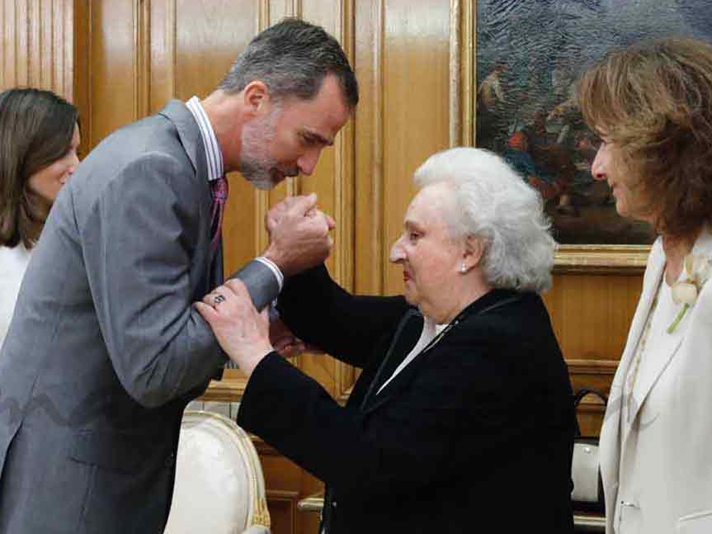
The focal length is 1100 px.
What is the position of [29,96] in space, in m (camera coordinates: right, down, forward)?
(-0.85, -0.44, 2.82)

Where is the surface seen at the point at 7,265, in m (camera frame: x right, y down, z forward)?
(-0.85, 0.00, 2.65)

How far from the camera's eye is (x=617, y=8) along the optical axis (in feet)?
10.9

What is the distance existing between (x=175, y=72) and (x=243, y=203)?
20.8 inches

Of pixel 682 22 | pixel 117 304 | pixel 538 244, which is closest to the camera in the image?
pixel 117 304

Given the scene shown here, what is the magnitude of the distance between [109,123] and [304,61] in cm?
213

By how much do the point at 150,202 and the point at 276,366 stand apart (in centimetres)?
43

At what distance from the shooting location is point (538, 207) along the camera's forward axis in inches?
87.7

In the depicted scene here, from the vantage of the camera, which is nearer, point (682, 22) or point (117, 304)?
point (117, 304)

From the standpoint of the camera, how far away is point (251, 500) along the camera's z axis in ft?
10.9

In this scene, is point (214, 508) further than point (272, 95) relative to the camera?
Yes

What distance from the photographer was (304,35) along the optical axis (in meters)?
1.96

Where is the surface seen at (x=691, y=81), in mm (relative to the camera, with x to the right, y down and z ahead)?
(573, -317, 1886)

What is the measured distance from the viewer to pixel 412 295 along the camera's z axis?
2.25m

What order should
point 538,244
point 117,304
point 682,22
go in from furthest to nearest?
point 682,22 > point 538,244 > point 117,304

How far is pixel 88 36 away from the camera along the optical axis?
3.92 m

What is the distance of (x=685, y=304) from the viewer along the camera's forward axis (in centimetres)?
187

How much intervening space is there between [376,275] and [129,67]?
1180 millimetres

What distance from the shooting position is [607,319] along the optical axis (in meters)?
3.42

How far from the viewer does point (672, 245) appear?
2.01 metres

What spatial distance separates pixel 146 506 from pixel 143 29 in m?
2.34

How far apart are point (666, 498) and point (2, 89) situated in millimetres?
2867

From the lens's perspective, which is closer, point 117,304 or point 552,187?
point 117,304
